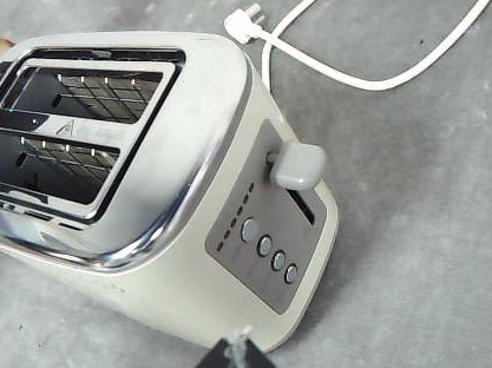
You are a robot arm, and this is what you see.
**The gripper should steer clear of the toaster near <131, 163>. Does that mean moving down or up in the image?**
down

**would moving the gripper left put more distance between it and the grey button near <292, 273>?**
yes

**how far and which way, in camera directions (left/right, up/down, forward/back), is the grey button near <292, 273> from the toaster near <131, 163>? In centimetres, please. Roughly is fine.**
right by 9 cm, down by 6 cm, forward by 7 cm

